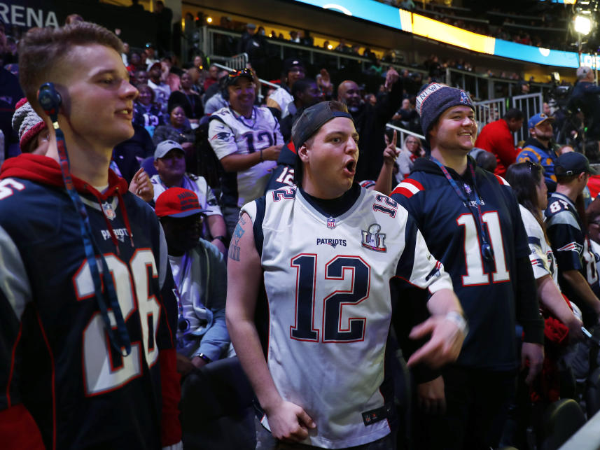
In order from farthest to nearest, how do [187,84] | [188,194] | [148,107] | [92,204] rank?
[187,84] > [148,107] > [188,194] > [92,204]

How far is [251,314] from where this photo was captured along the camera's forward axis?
2.00 meters

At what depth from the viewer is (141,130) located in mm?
5617

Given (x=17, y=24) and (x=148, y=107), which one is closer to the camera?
(x=148, y=107)

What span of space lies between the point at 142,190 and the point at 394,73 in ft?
6.50

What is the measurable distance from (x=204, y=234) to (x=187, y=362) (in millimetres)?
2593

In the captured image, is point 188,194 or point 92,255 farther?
point 188,194

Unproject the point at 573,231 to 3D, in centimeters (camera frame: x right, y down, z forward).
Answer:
(189, 5, 398)

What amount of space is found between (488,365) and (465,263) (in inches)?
16.9

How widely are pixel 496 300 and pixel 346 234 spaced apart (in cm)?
85

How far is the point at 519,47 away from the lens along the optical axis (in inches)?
1044

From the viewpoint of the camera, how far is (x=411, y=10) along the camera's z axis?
74.8 feet

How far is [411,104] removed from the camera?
12.8m

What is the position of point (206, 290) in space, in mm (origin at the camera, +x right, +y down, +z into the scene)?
(-503, 349, 3085)

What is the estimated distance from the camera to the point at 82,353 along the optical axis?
136cm

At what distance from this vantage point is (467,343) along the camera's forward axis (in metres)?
2.39

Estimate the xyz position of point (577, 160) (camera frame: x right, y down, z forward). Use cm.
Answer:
(212, -49, 443)

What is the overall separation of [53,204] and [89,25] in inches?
20.6

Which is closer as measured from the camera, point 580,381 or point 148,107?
point 580,381

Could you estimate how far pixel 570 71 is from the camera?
93.8 ft

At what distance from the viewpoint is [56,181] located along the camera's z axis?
1.41m

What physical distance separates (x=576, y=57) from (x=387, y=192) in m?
26.9

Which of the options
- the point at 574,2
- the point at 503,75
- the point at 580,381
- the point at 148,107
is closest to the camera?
the point at 580,381
